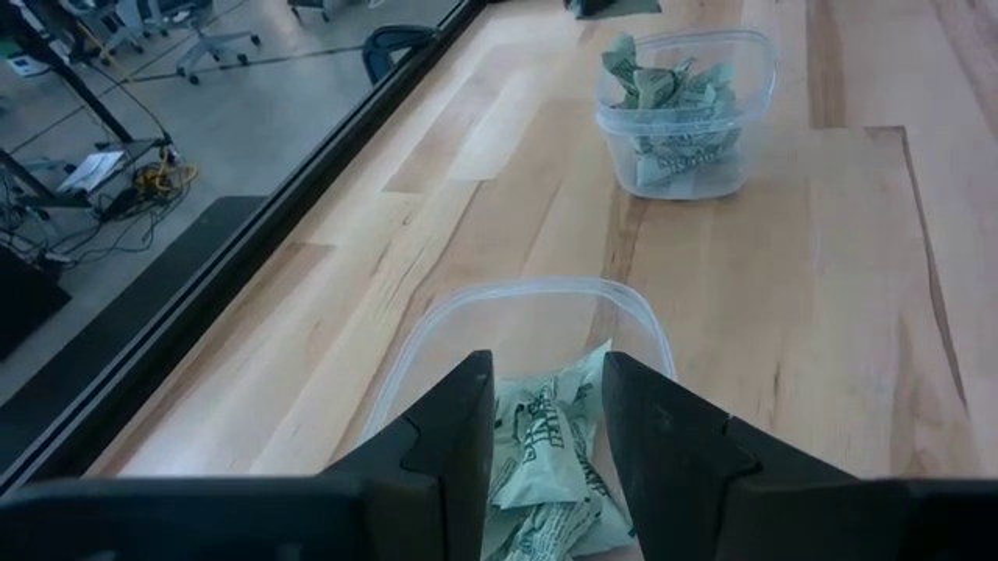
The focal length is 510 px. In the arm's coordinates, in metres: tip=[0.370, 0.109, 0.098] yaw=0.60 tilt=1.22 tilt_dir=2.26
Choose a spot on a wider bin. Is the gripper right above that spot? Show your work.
Wider bin: pixel (530, 337)
Spot straight below the gripper: (590, 505)
Error right in the picture ≈ -0.018 m
Error up in the picture ≈ 0.091 m
Picture right, in the arm's axes = (cos(yaw), sin(yaw)) = (cos(0.60), sin(0.60)) = (0.825, 0.565)
Picture up, in the arm's axes = (-sin(yaw), cos(yaw)) = (-0.565, 0.825)
Move = error right × picture right + error up × picture up = -0.018 × (0.825, 0.565) + 0.091 × (-0.565, 0.825) = (-0.066, 0.065) m
Target = tip + move = (0.370, 0.109) + (-0.066, 0.065) = (0.304, 0.174) m
Distance to move = √((-0.066)² + 0.065²) = 0.093 m
Lined up (within 0.02 m)? 0.093 ≥ 0.02, so no
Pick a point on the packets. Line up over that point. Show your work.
Packets: pixel (537, 458)
Spot straight below the gripper: (590, 505)
Error right in the picture ≈ -0.013 m
Error up in the picture ≈ 0.010 m
Picture right, in the arm's axes = (cos(yaw), sin(yaw)) = (cos(0.60), sin(0.60)) = (0.825, 0.565)
Picture up, in the arm's axes = (-sin(yaw), cos(yaw)) = (-0.565, 0.825)
Move = error right × picture right + error up × picture up = -0.013 × (0.825, 0.565) + 0.010 × (-0.565, 0.825) = (-0.016, 0.001) m
Target = tip + move = (0.370, 0.109) + (-0.016, 0.001) = (0.354, 0.110) m
Distance to move = √((-0.016)² + 0.001²) = 0.016 m
Already lined up (within 0.02 m)? 0.016 < 0.02, so yes
